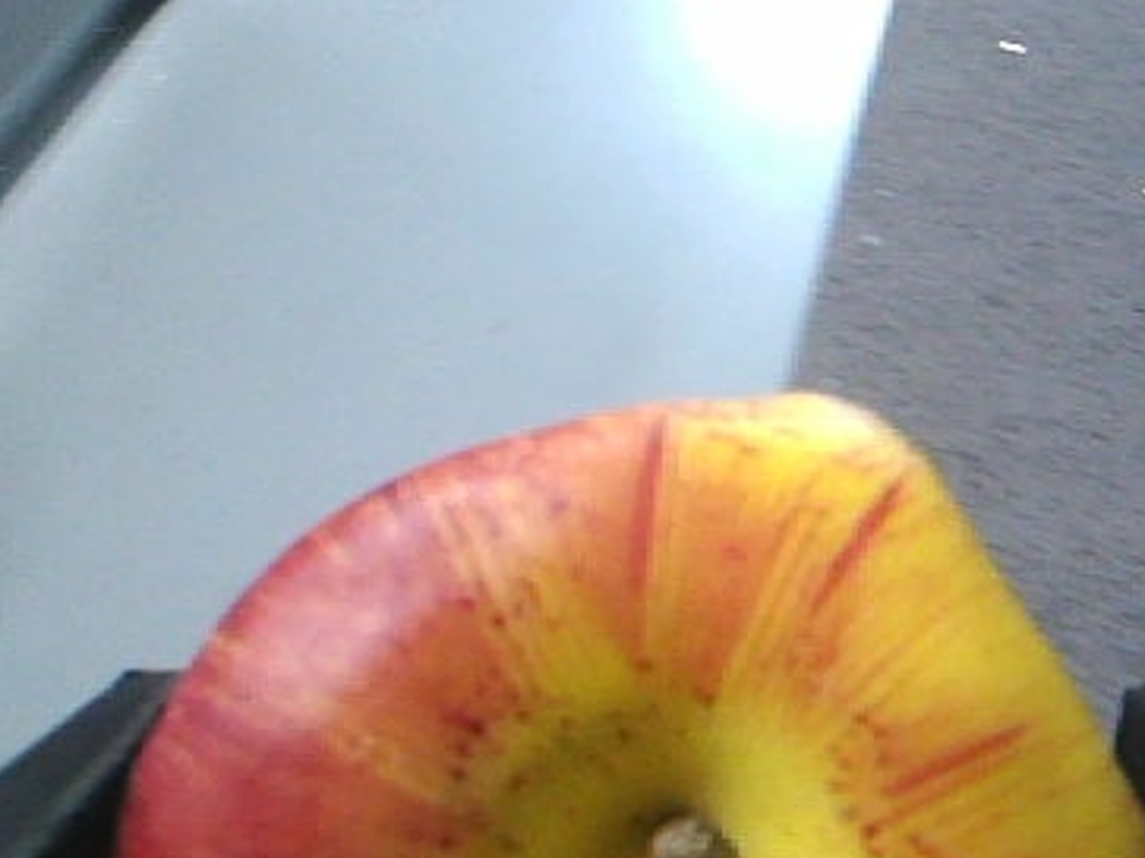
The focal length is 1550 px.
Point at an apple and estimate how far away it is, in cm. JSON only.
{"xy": [632, 828], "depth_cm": 9.9}
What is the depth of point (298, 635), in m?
0.097
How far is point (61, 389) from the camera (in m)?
1.780
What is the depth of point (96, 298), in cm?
188.0
